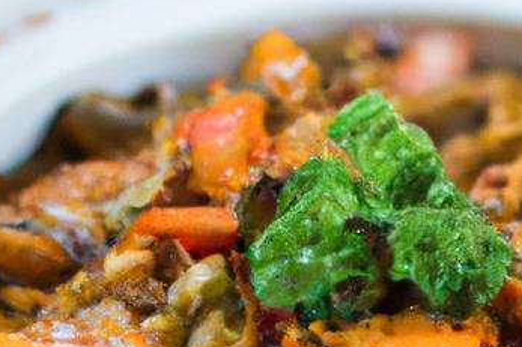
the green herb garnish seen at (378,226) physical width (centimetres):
3
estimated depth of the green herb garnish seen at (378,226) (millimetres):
402
